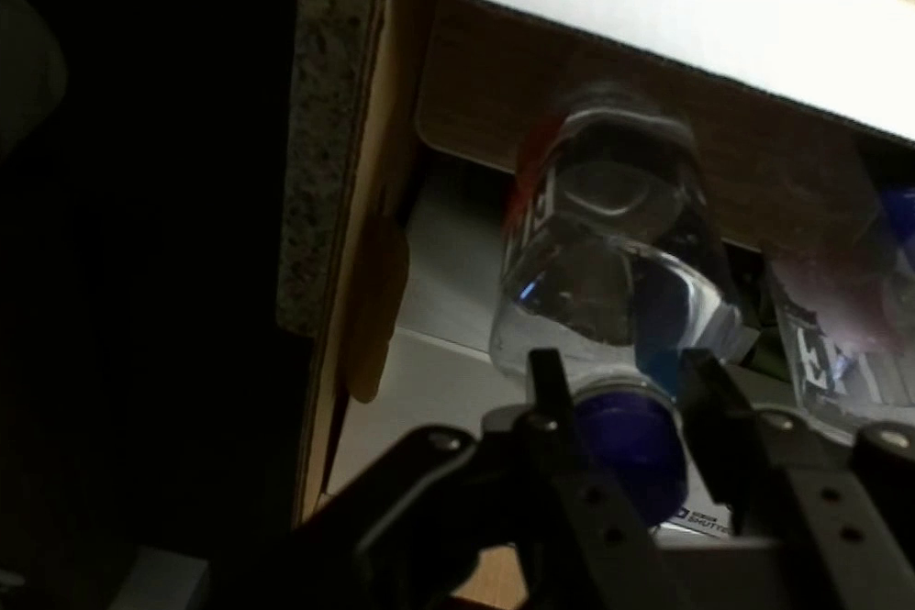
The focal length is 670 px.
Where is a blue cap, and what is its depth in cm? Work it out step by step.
Location: (629, 432)
Endpoints: (600, 393), (684, 501)
Span in the image = √((684 - 600)² + (501 - 393)²) = 137 px
Actual span ≈ 3.1 cm
Distance = focal length × actual span / span in the image = 670 × 3.1 / 137 = 15.2 cm
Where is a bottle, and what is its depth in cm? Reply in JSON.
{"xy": [616, 285], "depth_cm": 18.8}
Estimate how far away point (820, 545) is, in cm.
8.7
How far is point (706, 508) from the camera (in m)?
0.353
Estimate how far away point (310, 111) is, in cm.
48.0
